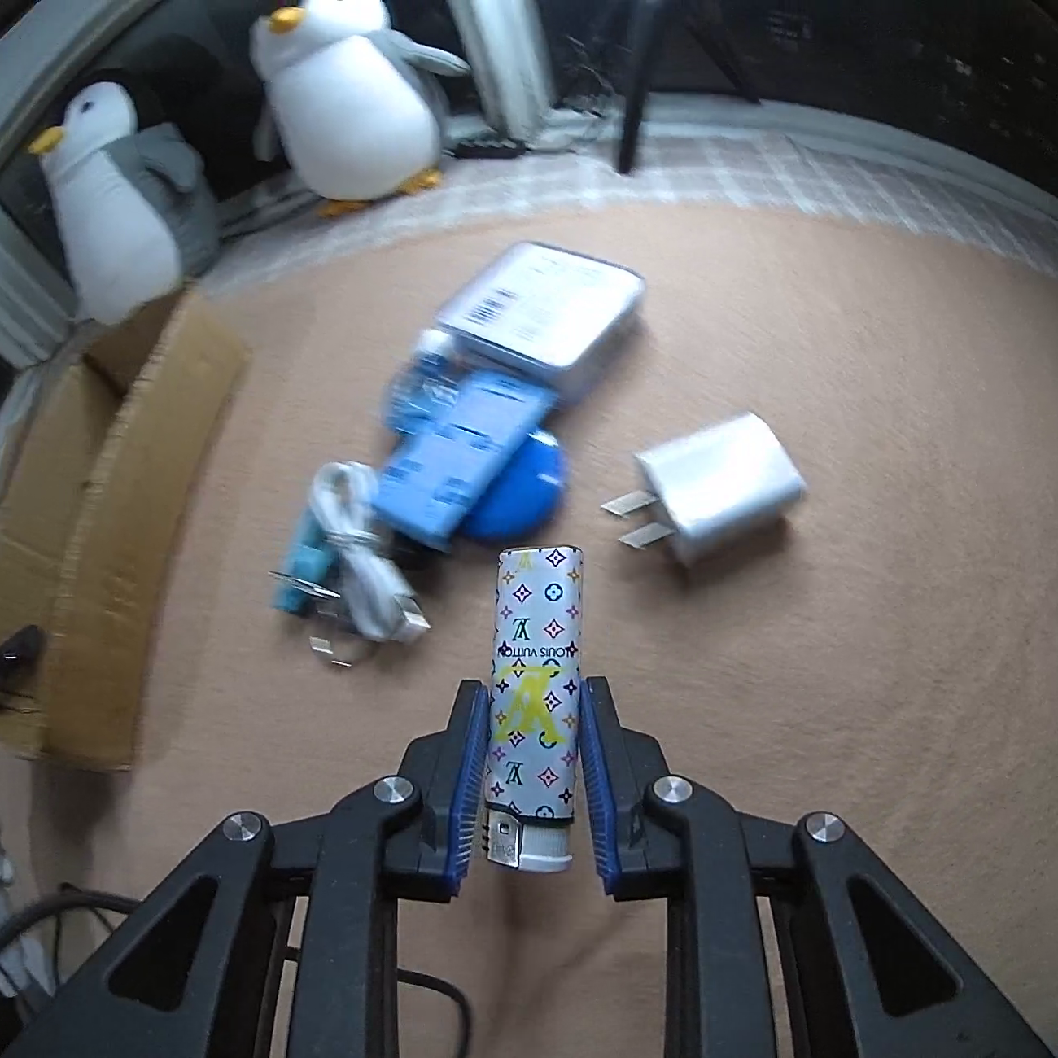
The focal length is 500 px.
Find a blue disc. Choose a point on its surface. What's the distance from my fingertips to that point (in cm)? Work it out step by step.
Where the fingertips would meet: pixel (536, 703), depth ~ 12.9 cm
Blue disc: pixel (522, 497), depth ~ 17.3 cm
Ahead = object depth - fingertip depth = 17.3 - 12.9 = 4.4 cm
Right of the fingertips ~ -0.5 cm
Down from the fingertips ~ -6.0 cm
Straight-line distance = sqrt(ahead**2 + right**2 + down**2) = sqrt(4.4**2 + (-0.5)**2 + (-6.0)**2) = 7.5 cm
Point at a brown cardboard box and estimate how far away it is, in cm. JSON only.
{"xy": [151, 439], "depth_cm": 18.9}
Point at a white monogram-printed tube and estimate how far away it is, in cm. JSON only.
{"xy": [535, 688], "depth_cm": 11.3}
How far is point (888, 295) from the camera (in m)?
0.19
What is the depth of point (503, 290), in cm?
19.9
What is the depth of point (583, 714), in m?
0.11
